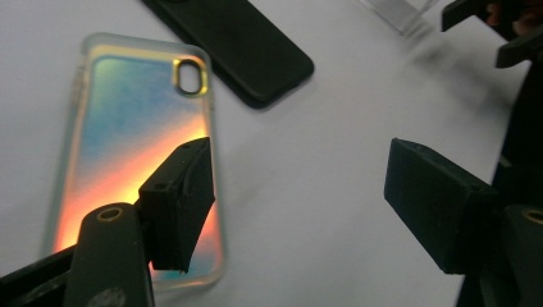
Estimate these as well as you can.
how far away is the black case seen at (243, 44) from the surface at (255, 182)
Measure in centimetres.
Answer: 10.8 cm.
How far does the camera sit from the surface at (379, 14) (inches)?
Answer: 13.2 in.
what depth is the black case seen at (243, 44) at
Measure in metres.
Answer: 0.208 m.
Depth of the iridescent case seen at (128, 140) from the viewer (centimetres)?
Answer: 15.2 cm.
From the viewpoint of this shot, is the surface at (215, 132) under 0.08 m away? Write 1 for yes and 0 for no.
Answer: 0
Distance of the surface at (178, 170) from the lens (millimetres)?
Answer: 77 mm.
